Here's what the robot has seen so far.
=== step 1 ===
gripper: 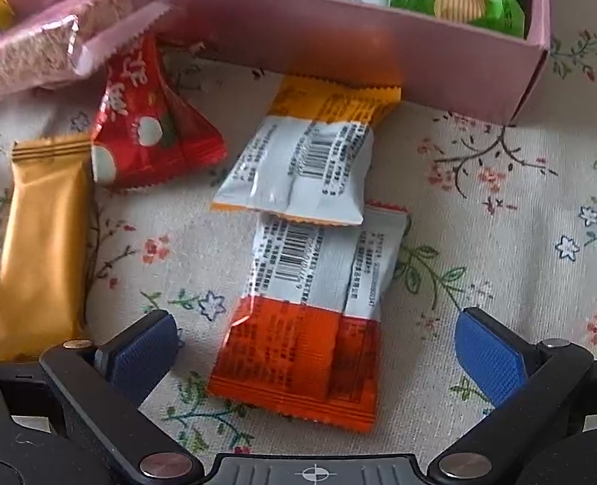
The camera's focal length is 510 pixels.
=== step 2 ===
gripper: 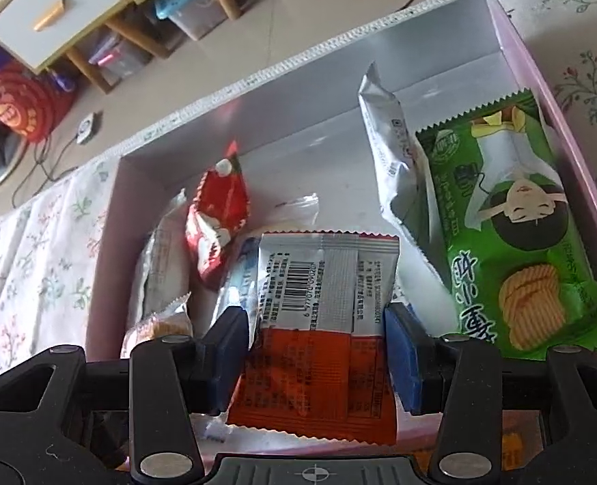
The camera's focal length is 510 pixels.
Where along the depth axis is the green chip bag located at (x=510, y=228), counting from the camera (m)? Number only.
0.154
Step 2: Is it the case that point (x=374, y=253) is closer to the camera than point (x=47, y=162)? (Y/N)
Y.
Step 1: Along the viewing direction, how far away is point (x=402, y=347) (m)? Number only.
0.145
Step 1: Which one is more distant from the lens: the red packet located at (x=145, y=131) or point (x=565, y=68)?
point (x=565, y=68)
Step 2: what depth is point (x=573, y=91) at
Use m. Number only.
0.203
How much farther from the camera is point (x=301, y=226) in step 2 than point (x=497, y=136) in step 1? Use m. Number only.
0.072
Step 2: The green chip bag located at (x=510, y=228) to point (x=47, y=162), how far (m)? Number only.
1.315
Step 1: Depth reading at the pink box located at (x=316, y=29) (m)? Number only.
0.165
